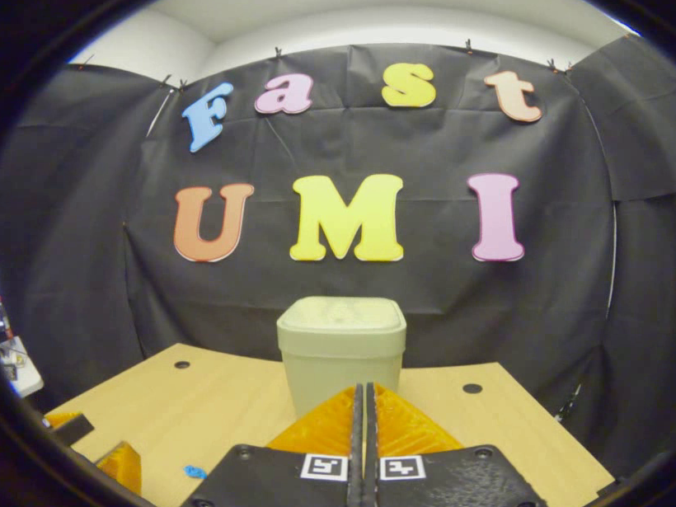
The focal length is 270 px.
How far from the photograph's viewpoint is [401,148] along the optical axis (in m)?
0.758

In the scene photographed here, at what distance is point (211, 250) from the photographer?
80.5cm

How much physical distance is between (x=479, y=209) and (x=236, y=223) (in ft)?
2.472

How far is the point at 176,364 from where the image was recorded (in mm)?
651

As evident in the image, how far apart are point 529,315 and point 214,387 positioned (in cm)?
95.5

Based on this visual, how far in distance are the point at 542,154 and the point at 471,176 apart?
28.1 centimetres

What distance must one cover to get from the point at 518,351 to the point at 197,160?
4.474 ft

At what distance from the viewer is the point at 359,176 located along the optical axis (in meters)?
0.787

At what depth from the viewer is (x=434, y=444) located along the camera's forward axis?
0.227 ft

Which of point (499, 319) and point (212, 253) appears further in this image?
point (212, 253)

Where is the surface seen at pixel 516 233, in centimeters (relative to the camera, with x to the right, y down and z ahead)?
(51.3, -7.5, 63.3)

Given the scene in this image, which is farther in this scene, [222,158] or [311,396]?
[222,158]

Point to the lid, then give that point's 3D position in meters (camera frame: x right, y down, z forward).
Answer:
(341,315), at (0.005, 0.114, 0.416)

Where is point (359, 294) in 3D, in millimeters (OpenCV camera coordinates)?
(64, 138, 766)

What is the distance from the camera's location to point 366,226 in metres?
0.772

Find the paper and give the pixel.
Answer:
(196,471)

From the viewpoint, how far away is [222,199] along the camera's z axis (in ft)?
2.687

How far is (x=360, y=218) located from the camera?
30.55 inches

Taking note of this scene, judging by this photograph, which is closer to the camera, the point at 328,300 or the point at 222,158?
the point at 328,300
